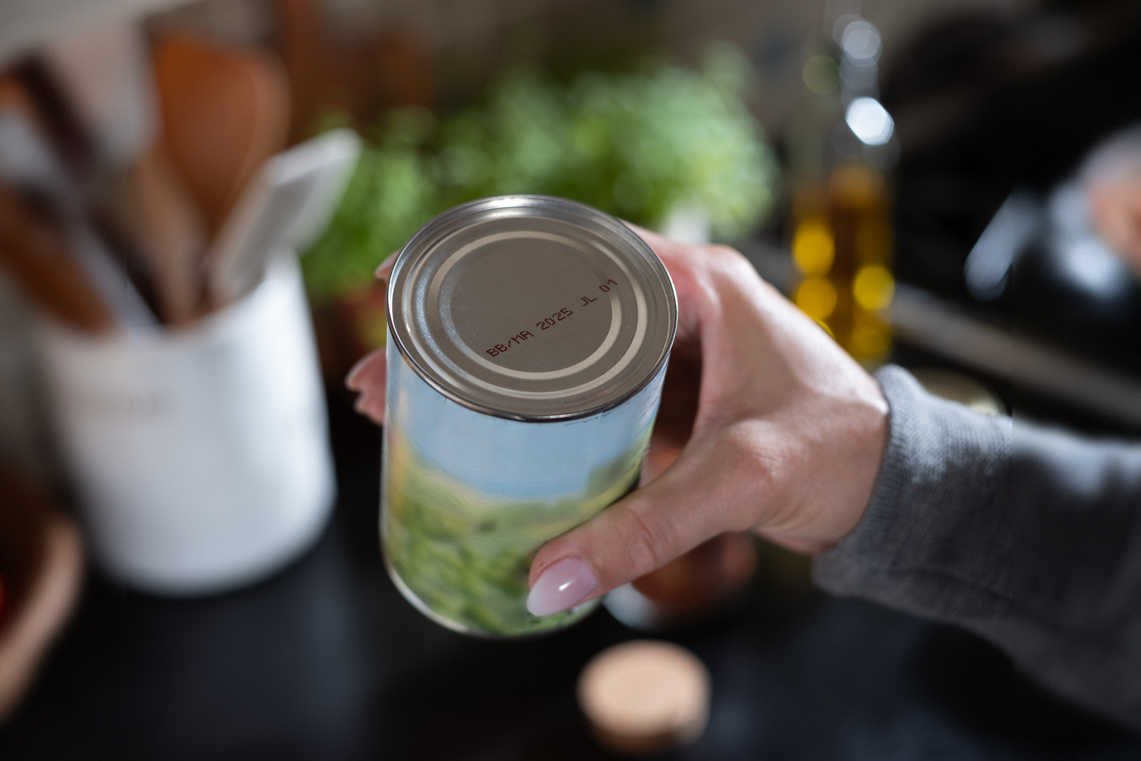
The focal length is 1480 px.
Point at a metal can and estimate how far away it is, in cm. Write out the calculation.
Location: (515, 397)
Edge pixels: (453, 626), (562, 199)
Size in the image = √((562 - 453)² + (626 - 199)²) = 441 px
True size ≈ 12.0 cm
Depth = focal length × true size / size in the image = 1480 × 12.0 / 441 = 40.3 cm
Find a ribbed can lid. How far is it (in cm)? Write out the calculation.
Location: (532, 307)
Edge pixels: (388, 291), (676, 325)
Size in the image = √((676 - 388)² + (325 - 291)²) = 290 px
True size ≈ 7.8 cm
Depth = focal length × true size / size in the image = 1480 × 7.8 / 290 = 39.8 cm
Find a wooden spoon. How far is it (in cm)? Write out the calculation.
Location: (219, 119)
Edge pixels: (215, 48), (219, 228)
Size in the image = √((219 - 215)² + (228 - 48)²) = 180 px
True size ≈ 8.1 cm
Depth = focal length × true size / size in the image = 1480 × 8.1 / 180 = 66.6 cm
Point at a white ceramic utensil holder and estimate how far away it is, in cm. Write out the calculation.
Location: (198, 440)
Edge pixels: (153, 591), (276, 256)
Size in the image = √((276 - 153)² + (591 - 256)²) = 357 px
True size ≈ 16.1 cm
Depth = focal length × true size / size in the image = 1480 × 16.1 / 357 = 66.7 cm
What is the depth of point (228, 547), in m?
0.702
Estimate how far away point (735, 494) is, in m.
0.441
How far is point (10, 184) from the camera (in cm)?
60.4
